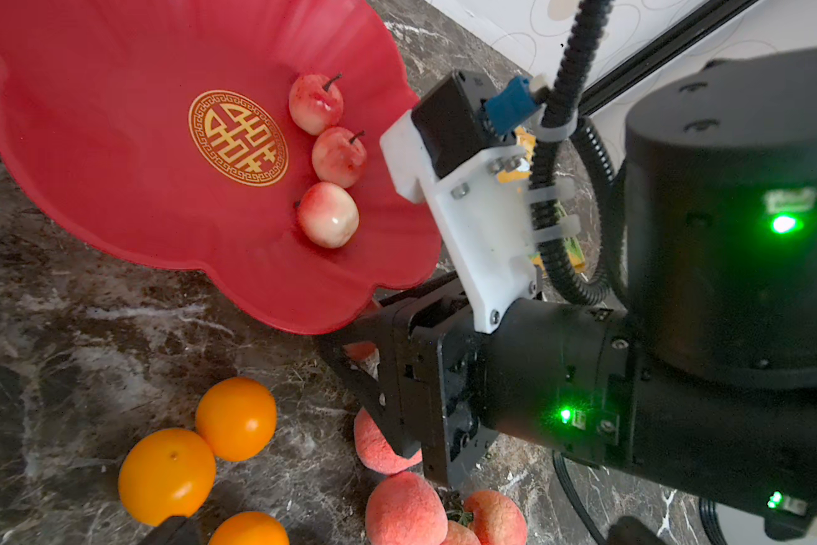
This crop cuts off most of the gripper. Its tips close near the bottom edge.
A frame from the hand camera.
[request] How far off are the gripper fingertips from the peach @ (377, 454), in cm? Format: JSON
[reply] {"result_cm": 12.3}
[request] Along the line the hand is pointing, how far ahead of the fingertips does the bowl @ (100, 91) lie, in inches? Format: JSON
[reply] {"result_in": 6.3}
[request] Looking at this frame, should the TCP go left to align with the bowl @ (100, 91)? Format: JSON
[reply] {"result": true}
